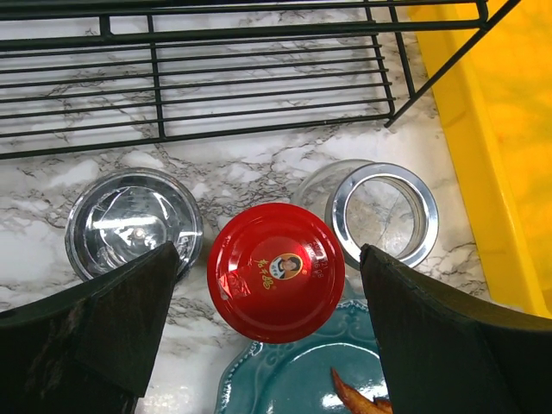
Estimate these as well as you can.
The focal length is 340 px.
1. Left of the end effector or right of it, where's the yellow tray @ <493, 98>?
right
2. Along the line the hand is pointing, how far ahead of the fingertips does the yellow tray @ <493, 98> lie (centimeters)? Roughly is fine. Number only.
23
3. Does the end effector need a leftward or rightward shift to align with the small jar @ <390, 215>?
right
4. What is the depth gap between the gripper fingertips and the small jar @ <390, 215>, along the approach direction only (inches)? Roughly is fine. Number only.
2
